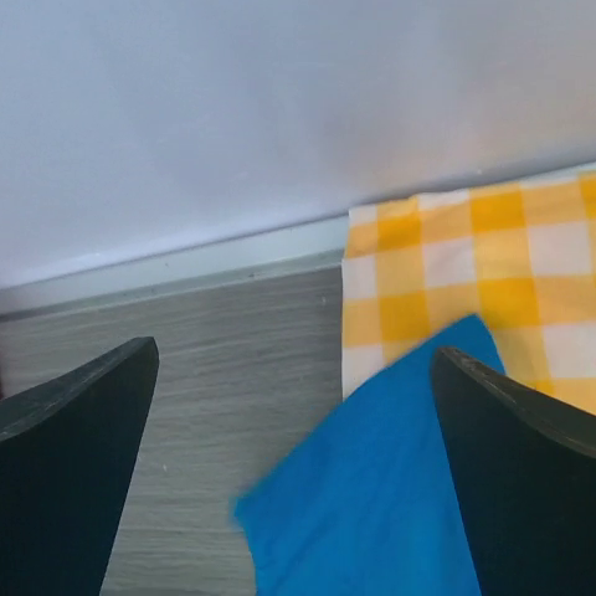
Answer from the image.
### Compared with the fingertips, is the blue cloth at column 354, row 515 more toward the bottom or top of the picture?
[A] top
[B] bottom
B

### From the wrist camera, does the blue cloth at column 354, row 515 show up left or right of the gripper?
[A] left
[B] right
B

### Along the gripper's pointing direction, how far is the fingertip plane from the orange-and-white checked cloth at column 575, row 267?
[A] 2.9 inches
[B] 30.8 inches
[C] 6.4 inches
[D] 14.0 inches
A

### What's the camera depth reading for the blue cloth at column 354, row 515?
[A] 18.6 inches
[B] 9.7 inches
B

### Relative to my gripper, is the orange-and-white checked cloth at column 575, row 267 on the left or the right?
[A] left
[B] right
B

